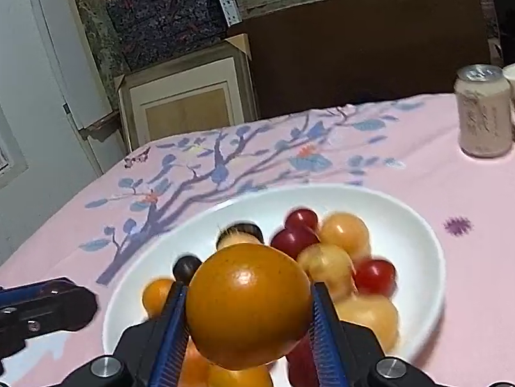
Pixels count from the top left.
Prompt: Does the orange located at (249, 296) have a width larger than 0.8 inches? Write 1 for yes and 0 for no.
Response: 1

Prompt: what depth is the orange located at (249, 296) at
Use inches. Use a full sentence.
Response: From where the picture was taken, the orange located at (249, 296) is about 4.1 inches away.

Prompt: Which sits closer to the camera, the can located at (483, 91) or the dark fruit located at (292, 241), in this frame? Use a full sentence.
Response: Between the can located at (483, 91) and the dark fruit located at (292, 241), the one closer to the camera is the dark fruit.

